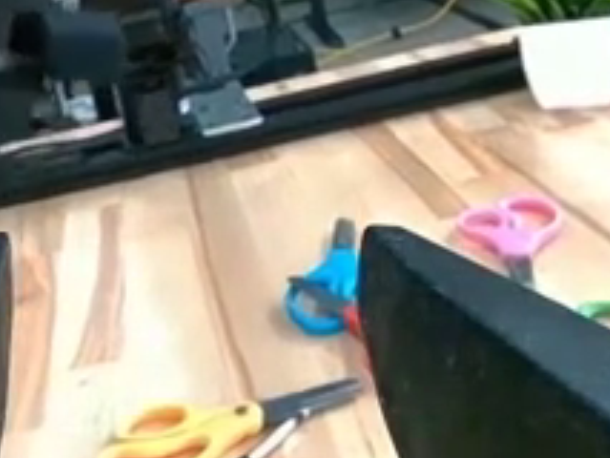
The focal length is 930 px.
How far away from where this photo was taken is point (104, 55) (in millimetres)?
341

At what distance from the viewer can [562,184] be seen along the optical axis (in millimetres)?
618

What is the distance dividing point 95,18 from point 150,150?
0.43 m

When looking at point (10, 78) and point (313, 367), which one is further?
point (313, 367)

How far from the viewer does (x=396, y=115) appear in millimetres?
793

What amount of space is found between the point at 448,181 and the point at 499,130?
0.10 meters

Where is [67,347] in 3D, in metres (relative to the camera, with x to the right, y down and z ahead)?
(-0.134, 0.067, 0.521)

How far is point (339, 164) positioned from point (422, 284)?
2.040 ft

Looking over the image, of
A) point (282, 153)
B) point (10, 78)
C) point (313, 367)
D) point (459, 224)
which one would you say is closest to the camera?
point (10, 78)

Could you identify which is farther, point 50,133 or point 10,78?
point 50,133

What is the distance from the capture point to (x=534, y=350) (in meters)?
0.08

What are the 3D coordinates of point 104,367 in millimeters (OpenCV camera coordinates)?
(-107, 74, 496)

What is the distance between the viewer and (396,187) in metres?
0.66

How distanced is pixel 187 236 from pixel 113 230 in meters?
0.06

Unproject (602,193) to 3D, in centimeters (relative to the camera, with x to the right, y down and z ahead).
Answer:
(17.1, -2.3, 59.6)

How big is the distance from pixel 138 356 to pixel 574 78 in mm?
398

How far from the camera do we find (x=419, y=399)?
0.317 ft

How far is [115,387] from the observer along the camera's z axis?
0.48 meters

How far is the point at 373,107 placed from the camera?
79.3cm

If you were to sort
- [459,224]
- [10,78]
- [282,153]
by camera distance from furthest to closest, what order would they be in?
[282,153]
[459,224]
[10,78]

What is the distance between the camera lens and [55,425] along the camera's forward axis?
0.46 meters

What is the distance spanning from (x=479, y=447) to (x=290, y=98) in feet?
2.47
